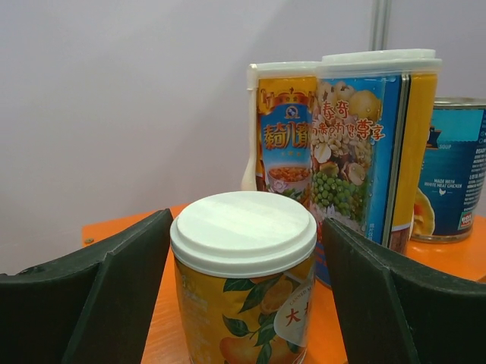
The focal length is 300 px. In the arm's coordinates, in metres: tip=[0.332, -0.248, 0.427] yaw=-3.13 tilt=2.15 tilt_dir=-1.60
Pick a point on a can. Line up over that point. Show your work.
Can: at (244, 244)
Where the gripper would land: (246, 221)
Offset right in the image ≈ 0.001 m
Offset up in the image ≈ -0.039 m
Image right, in the arm's axes = (cos(yaw), sin(yaw)) = (cos(-3.13), sin(-3.13)) = (-1.000, -0.012)
Image up, in the arm's axes = (-sin(yaw), cos(yaw)) = (0.012, -1.000)
Move = offset right × image right + offset up × image up = 0.001 × (-1.000, -0.012) + (-0.039) × (0.012, -1.000) = (-0.001, 0.039) m
Goal = tip + move = (0.332, -0.248) + (-0.001, 0.039) = (0.331, -0.209) m
Length of the move = √((-0.001)² + 0.039²) = 0.039 m
Lined up to begin with (within 0.02 m)? 0.039 ≥ 0.02, so no
